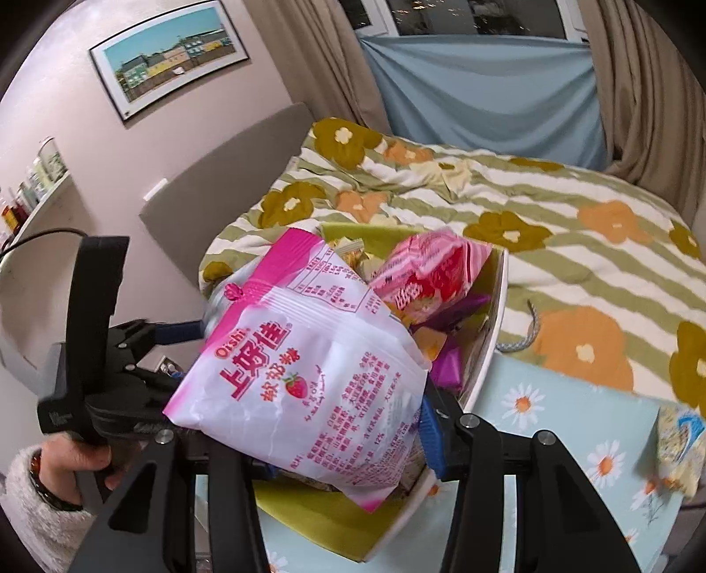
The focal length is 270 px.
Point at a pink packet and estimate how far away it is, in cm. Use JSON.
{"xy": [430, 271], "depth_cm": 18.9}
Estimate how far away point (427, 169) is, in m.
0.89
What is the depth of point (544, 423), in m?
0.22
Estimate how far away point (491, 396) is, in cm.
27.0
